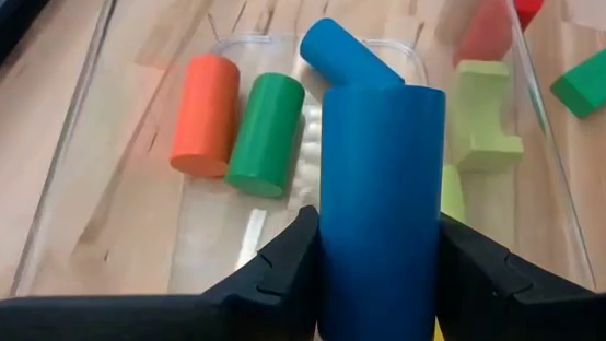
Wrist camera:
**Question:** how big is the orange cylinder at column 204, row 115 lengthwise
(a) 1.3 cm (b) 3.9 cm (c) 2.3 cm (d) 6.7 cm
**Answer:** d

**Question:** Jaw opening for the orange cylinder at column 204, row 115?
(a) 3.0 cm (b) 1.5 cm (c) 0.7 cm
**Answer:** a

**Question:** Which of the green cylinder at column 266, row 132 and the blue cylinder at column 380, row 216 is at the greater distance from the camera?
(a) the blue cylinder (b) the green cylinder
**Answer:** b

